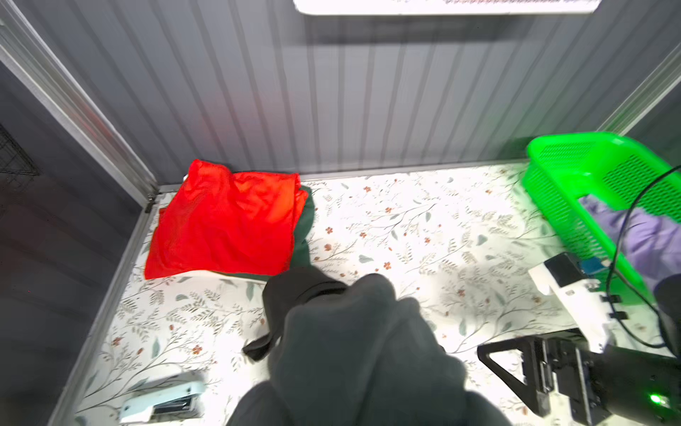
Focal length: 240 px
Check whether the dark green t-shirt at pixel (304,228) lies at a greater depth than the spot at (411,137). (Y/N) N
Give me the depth of the spot at (132,237). Give it in meters. 0.56 m
So is the spot at (299,244) further from the camera than 0.7 m, would you say? (Y/N) N
distance camera the spot at (184,271)
Give it in meters. 0.43 m
